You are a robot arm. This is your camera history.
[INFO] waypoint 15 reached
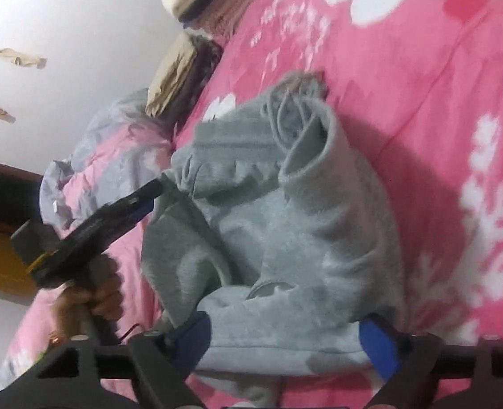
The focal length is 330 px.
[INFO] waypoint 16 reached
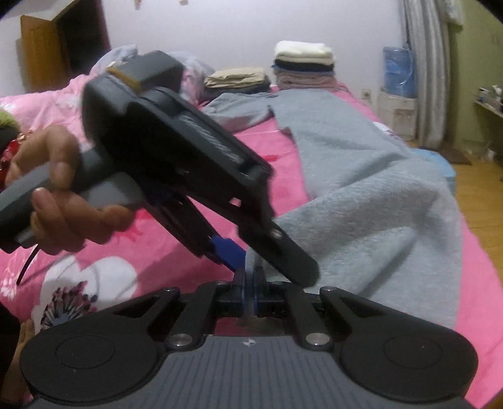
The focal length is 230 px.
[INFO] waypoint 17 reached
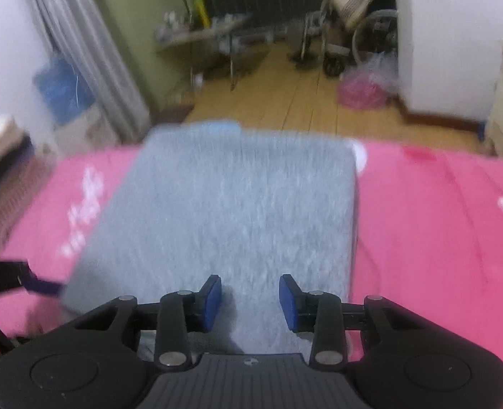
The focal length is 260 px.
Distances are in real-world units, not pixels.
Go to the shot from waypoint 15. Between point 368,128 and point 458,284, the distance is 14.4 centimetres.
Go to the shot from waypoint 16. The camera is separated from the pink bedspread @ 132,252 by 25.4 centimetres.
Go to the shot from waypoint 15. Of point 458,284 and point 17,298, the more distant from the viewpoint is point 17,298.
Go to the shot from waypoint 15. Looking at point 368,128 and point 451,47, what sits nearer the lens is point 451,47.
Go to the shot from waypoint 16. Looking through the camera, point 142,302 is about 7.7 centimetres away.
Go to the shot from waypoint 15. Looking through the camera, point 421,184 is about 19.2 centimetres away.
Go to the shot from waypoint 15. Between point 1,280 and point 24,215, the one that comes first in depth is point 1,280.
